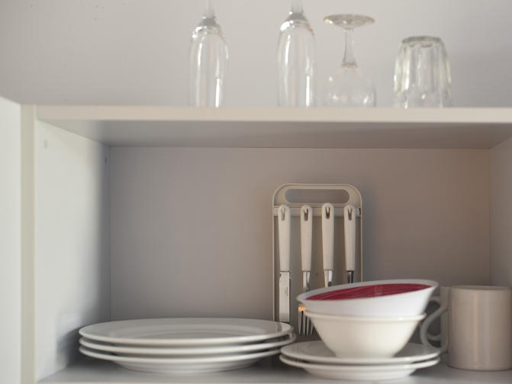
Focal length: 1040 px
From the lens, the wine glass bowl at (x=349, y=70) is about 130.6 centimeters away.
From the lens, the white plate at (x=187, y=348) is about 121.7 centimeters away.
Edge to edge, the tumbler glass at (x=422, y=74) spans 7.0 centimeters.
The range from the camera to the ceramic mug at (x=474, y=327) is 125.9 centimeters.
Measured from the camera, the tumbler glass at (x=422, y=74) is 131.8 centimeters away.
